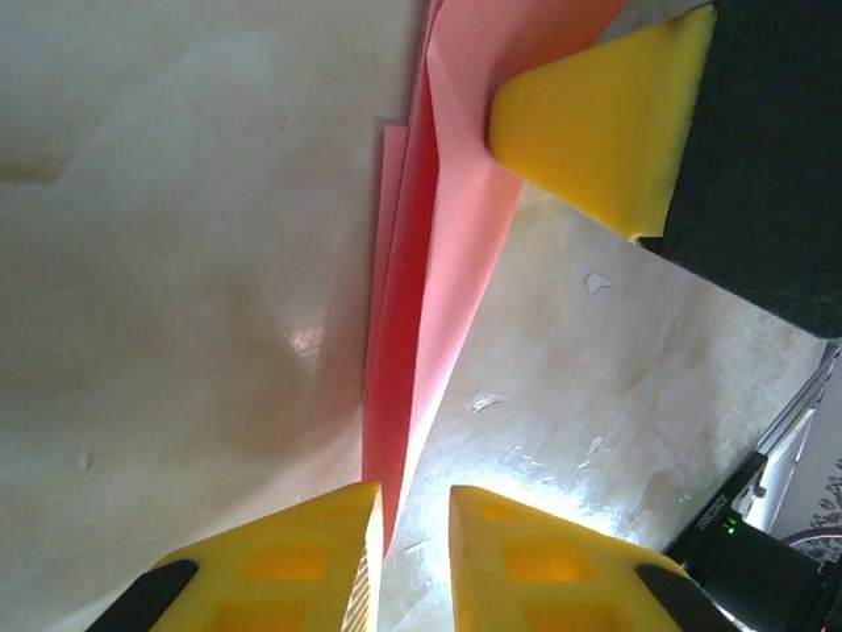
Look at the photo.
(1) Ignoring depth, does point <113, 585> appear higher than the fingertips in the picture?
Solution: No
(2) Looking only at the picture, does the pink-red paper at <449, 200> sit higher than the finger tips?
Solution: Yes
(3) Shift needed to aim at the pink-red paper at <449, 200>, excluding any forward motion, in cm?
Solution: Right 0.6 centimetres and up 4.9 centimetres
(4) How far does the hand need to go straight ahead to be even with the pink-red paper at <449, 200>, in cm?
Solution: 3.1 centimetres
